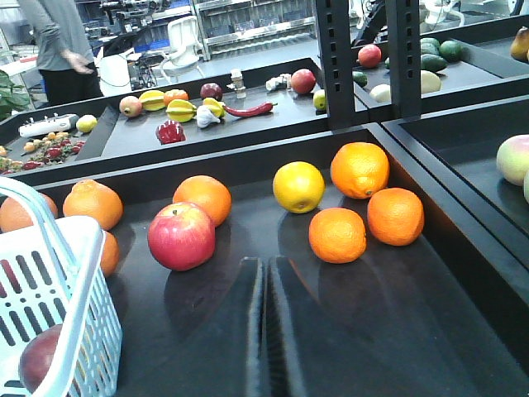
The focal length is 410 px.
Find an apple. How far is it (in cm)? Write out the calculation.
Position in the image: (180, 236)
Opposite edges: (181, 202), (181, 270)
Size in the image = 270 − 202 = 68 px
Real size ≈ 9.9 cm
Depth = focal length × real size ÷ size in the image = 410 × 9.9 ÷ 68 = 59.7 cm
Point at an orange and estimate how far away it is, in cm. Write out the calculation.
Position in the image: (336, 229)
Opposite edges: (308, 235), (365, 235)
Size in the image = 365 − 308 = 57 px
Real size ≈ 7.2 cm
Depth = focal length × real size ÷ size in the image = 410 × 7.2 ÷ 57 = 51.8 cm
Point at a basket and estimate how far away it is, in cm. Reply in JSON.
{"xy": [37, 275], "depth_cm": 46.3}
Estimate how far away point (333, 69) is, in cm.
77.1
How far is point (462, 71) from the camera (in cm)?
126.8
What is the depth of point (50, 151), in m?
1.179
